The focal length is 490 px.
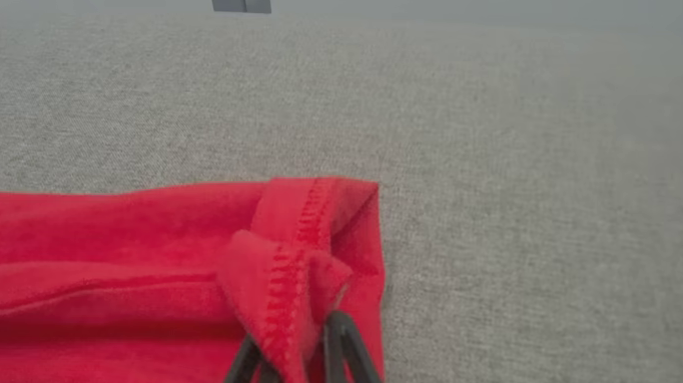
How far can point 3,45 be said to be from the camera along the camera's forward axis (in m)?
0.278

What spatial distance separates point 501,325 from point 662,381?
3.9cm

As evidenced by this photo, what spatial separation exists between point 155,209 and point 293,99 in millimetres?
112

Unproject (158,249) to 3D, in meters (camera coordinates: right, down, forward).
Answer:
(-0.044, 0.013, 0.114)

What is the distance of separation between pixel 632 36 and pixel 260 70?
0.186m

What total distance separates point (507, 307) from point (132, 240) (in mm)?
100

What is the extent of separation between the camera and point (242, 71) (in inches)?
9.48

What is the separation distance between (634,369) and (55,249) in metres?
0.147

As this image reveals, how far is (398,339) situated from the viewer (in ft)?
0.414

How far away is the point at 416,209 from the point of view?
0.165 metres

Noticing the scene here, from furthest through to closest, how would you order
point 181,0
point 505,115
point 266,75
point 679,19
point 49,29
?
point 181,0 > point 679,19 > point 49,29 > point 266,75 > point 505,115

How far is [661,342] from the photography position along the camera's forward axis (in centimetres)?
12.9

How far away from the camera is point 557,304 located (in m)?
0.137

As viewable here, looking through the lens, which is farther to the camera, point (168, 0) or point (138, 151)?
point (168, 0)

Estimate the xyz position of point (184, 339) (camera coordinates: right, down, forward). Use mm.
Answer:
(-34, 32, 101)

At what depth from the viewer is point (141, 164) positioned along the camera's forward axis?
0.593 ft

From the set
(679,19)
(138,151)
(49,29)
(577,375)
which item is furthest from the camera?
(679,19)

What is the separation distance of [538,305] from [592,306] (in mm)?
15

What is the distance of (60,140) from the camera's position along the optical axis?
7.64 inches

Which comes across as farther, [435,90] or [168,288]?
[435,90]

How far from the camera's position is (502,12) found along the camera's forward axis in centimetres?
56.8

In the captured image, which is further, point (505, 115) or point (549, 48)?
point (549, 48)

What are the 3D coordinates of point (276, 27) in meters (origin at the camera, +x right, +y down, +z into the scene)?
(-0.037, -0.088, 0.286)
